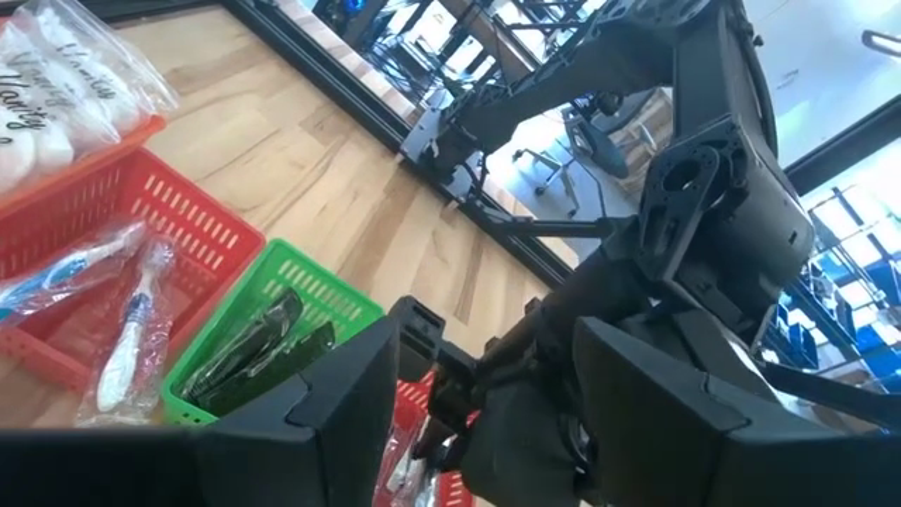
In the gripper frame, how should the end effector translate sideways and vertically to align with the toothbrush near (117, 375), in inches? left 7.9 inches, then down 3.7 inches
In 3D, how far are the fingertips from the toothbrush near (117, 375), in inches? around 9.9 inches
